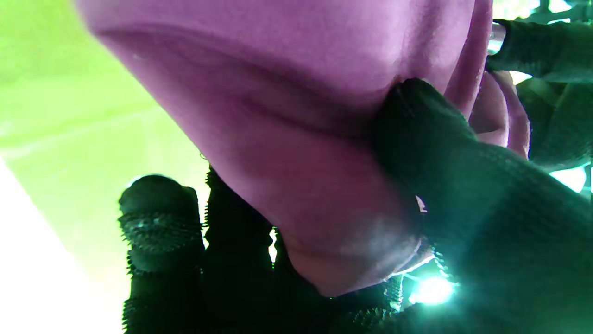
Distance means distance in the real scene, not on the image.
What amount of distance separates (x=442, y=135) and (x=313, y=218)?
41 mm

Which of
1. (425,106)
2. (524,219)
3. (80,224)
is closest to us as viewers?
(524,219)

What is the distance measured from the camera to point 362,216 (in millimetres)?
71

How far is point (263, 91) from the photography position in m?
0.067

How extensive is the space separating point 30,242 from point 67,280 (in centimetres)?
2.6

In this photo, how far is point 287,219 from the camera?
0.073 meters

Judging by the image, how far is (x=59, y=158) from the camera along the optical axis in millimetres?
112

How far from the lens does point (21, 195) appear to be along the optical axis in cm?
10.6

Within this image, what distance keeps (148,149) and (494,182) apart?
0.146m

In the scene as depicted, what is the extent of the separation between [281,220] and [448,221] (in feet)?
0.142

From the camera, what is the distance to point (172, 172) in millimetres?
146

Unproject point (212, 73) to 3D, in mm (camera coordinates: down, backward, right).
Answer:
(-24, -62, -19)

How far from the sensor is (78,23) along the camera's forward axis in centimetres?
10.8

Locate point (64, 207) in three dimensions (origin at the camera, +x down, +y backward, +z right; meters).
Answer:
(0.017, -0.116, -0.106)

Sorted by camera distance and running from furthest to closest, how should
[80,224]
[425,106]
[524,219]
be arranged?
[80,224]
[425,106]
[524,219]

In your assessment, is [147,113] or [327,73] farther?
[147,113]

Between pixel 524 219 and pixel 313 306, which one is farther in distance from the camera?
pixel 313 306

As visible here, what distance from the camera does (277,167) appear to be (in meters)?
0.070

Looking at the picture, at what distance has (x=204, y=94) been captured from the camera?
6.4 cm

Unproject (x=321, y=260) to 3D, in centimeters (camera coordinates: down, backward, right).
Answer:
(2.6, -7.4, 0.8)

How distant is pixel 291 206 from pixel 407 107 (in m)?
0.046

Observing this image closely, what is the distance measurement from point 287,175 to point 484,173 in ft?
0.154
